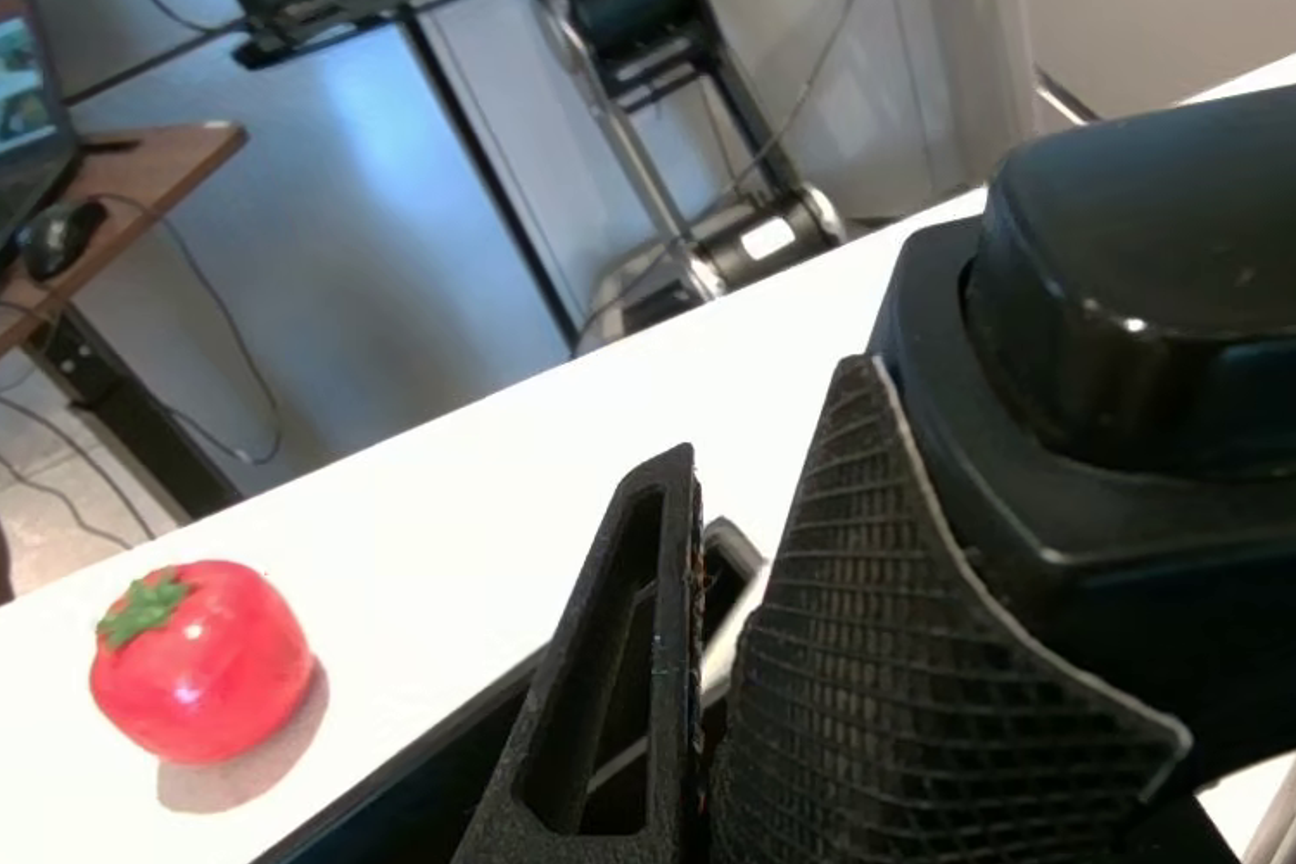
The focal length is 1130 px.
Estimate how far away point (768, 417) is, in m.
0.471
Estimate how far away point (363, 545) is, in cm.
49.7
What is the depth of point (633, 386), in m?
0.510
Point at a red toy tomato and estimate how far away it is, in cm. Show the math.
Location: (197, 664)
Edges: (126, 736), (274, 588)
Size in pixels = sqrt((274 - 126)^2 + (736 - 588)^2) = 209 px
Physical size ≈ 7.3 cm
Distance from the camera = focal length * physical size / size in pixels = 1130 * 7.3 / 209 = 39.5 cm
